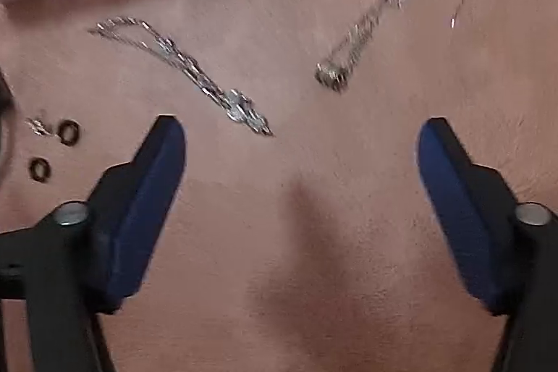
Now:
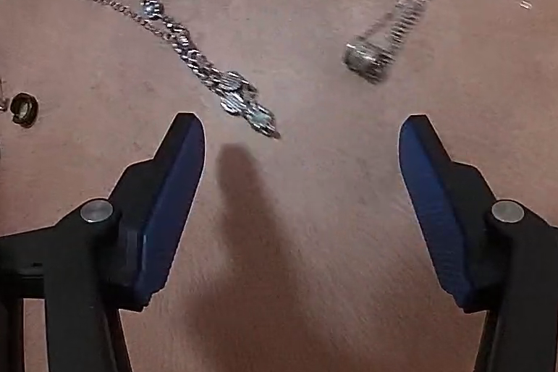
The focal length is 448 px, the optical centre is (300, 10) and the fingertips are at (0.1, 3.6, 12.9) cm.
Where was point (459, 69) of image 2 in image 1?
[402, 77]
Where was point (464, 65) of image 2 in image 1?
[406, 74]
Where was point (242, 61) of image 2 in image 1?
[239, 81]
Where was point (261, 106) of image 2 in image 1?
[258, 114]
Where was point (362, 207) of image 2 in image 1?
[338, 184]
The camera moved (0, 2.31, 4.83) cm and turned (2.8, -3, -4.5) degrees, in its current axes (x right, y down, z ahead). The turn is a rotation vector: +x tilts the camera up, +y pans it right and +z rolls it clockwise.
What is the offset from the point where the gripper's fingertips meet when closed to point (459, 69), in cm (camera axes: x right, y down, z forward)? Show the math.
Match in image 1: (402, 77)
Lens distortion: small
With the camera's turn undone = (402, 77) rotated by (-2.8, 3, 4.5) degrees = (421, 110)
Parallax in y = 110 - 69 = 41 px
Pixels from centre = 110 - 10 = 100 px
Depth = (focal length · move down - pixels from centre · move ahead) / parallax = (448 · 2.31 - 100 · 4.83) / 41 = (1034.88 - 483) / 41 = 551.88 / 41 = 13.5 cm
Right of the camera ≈ 5.1 cm
Down from the camera ≈ 1.8 cm
From the fingertips = (right, down, depth) - fingertips = (5.1, 1.8, 13.5) - (0.1, 3.6, 12.9) = (5.0, -1.8, 0.6) cm
Is that point where the fingertips would close? maybe
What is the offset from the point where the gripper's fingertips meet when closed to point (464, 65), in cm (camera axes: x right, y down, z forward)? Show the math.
Match in image 1: (406, 74)
Lens distortion: small
With the camera's turn undone = (406, 74) rotated by (-2.8, 3, 4.5) degrees = (426, 107)
Parallax in y = 107 - 65 = 42 px
Pixels from centre = 107 - 10 = 97 px
Depth = (focal length · move down - pixels from centre · move ahead) / parallax = (448 · 2.31 - 97 · 4.83) / 42 = (1034.88 - 468.51) / 42 = 566.37 / 42 = 13.5 cm
Right of the camera ≈ 5.2 cm
Down from the camera ≈ 1.7 cm
From the fingertips = (right, down, depth) - fingertips = (5.2, 1.7, 13.5) - (0.1, 3.6, 12.9) = (5.1, -1.9, 0.6) cm
Is that point where the fingertips would close? no
